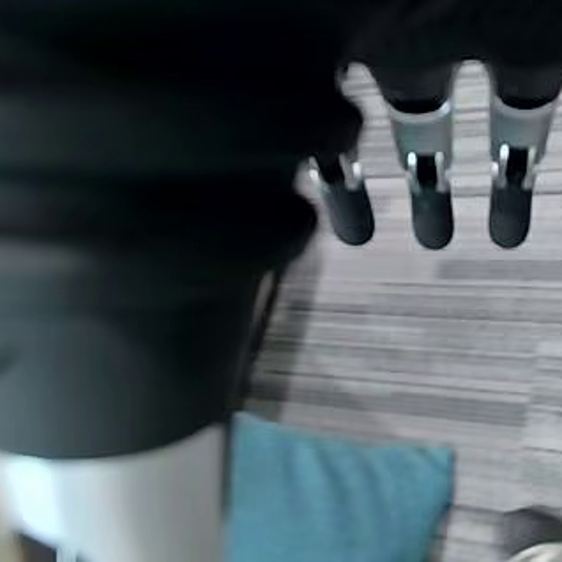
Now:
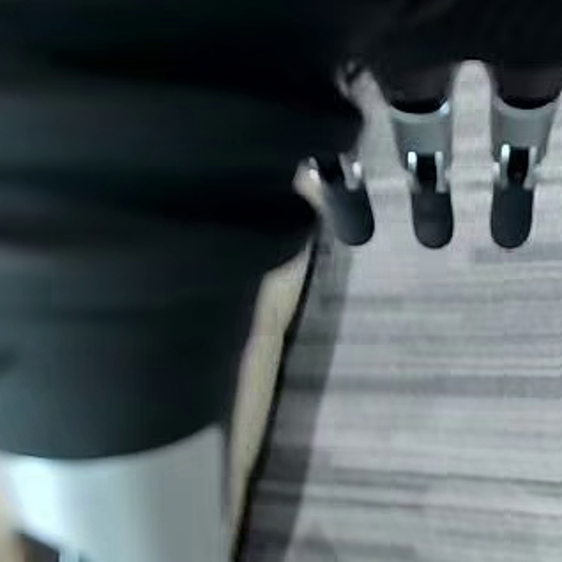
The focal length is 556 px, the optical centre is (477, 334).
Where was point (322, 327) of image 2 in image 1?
[288, 335]
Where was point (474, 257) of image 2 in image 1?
[440, 272]
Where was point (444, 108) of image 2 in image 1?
on the gripper
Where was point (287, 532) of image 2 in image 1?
hidden
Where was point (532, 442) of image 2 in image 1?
[480, 467]
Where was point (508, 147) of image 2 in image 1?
on the gripper
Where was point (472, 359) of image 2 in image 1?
[430, 378]
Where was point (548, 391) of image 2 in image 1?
[499, 416]
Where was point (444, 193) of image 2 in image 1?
on the gripper
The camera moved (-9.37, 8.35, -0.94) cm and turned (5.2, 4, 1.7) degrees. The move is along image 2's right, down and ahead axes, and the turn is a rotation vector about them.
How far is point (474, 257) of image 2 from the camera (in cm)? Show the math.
In image 1: (440, 272)
Lens distortion: small
Corrected for the turn = (440, 272) rotated by (-5.2, -4, -1.7) degrees = (400, 324)
Parallax in x = 400 - 474 = -74 px
Pixels from centre = 400 - 477 = -77 px
Depth = (focal length * move right - pixels from centre * move ahead) / parallax = (556 * (-9.37) - (-77) * (-0.94)) / (-74) = (-5209.72 - 72.38) / (-74) = -5282.1 / (-74) = 71.4 cm
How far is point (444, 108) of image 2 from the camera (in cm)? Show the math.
In image 1: it moves with the camera, so can't triangulate
Estimated depth ≈ 13.8 cm
